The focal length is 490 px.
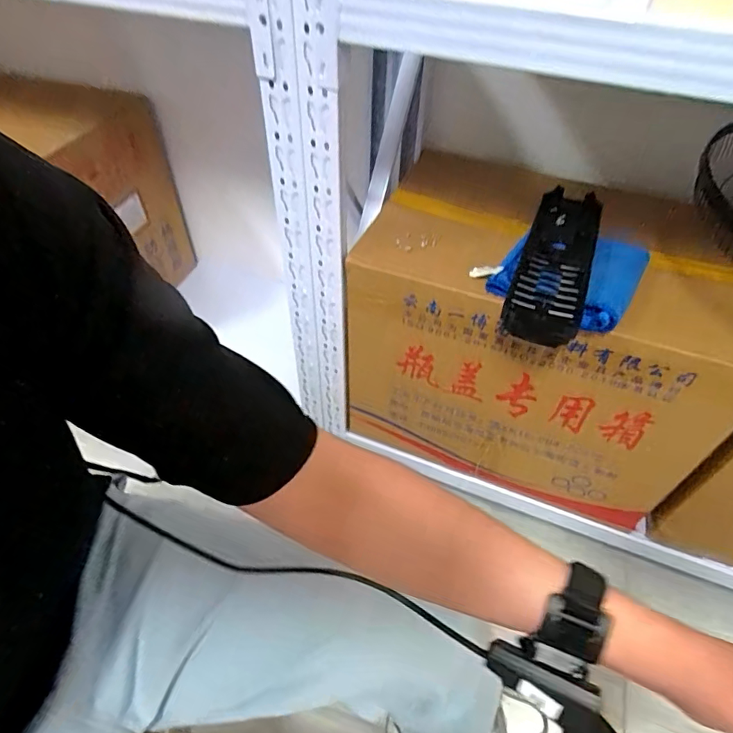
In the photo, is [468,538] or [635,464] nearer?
[468,538]

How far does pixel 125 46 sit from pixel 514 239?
107.6 cm

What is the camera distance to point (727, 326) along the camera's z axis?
65.8 cm

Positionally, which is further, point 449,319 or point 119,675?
point 449,319

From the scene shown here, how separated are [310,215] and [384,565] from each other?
515 millimetres

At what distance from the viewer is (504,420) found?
0.833m

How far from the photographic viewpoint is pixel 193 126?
125.9 cm

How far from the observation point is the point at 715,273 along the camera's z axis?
0.711m

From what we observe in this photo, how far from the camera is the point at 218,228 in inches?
56.72

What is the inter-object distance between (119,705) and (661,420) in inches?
28.36

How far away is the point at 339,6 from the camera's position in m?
0.499

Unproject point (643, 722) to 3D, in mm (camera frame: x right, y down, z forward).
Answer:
(509, 654, 902)

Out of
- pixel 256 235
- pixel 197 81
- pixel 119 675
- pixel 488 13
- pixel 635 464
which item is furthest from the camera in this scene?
pixel 256 235

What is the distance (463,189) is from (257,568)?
87.6cm

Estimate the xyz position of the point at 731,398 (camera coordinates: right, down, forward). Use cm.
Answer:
(46.8, 4.1, 62.8)

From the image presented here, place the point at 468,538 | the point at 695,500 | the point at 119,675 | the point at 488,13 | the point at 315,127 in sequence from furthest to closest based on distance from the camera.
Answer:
the point at 695,500
the point at 315,127
the point at 488,13
the point at 119,675
the point at 468,538

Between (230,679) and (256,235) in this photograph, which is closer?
(230,679)

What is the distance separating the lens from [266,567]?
1.320 ft

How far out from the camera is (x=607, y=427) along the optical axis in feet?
2.477

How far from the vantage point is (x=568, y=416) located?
2.522ft

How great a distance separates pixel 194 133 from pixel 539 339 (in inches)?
43.72

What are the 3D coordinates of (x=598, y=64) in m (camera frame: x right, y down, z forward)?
(0.211, -0.274, 0.445)

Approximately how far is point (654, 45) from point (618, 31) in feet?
0.106
